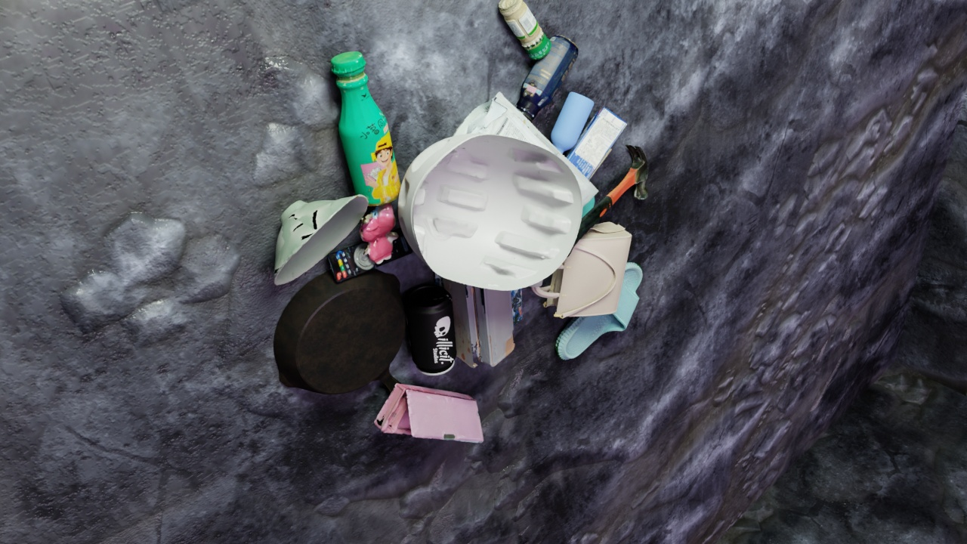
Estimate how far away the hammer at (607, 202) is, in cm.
132.0
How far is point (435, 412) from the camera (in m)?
1.221
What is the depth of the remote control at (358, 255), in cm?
108.0
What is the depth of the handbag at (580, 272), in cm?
137.9
